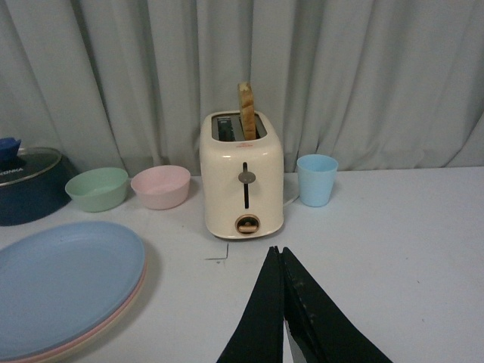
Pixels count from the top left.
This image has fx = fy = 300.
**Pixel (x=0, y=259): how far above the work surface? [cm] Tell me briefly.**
Its height is 2.2 cm.

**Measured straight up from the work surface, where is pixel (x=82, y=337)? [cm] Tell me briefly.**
It's 3.4 cm up.

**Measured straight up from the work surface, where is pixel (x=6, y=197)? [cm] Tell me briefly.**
Its height is 6.0 cm.

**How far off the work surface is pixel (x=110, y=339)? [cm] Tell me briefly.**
Its height is 0.0 cm.

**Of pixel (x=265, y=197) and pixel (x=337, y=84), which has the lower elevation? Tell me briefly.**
It's pixel (x=265, y=197).

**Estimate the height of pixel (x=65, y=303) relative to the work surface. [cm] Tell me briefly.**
Its height is 0.0 cm.

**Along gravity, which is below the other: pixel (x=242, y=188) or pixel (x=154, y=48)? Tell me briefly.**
It's pixel (x=242, y=188).

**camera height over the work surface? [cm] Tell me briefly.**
It's 33.5 cm up.

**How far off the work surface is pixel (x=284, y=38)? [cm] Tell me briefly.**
Its height is 29.6 cm.

